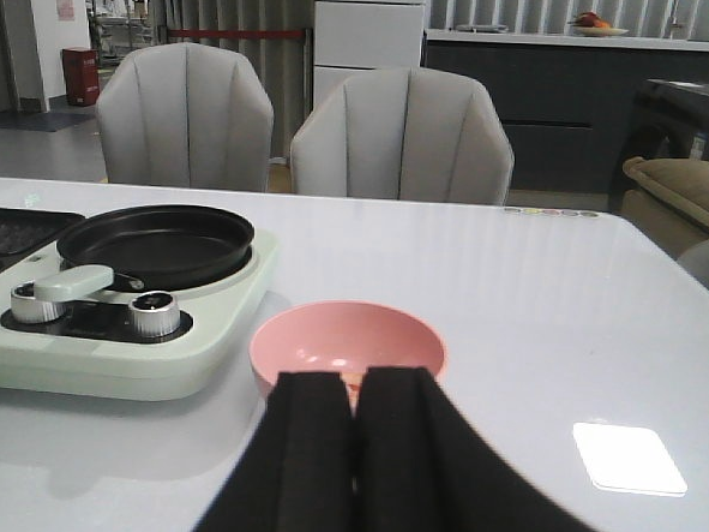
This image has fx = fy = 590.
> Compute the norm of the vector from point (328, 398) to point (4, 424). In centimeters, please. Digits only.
38.5
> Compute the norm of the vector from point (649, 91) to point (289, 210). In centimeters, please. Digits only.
172.5
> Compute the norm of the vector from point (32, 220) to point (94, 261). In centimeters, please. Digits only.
15.6
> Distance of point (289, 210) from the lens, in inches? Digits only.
33.2
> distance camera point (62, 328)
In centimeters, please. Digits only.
39.7
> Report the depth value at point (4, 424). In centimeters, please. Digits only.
39.6
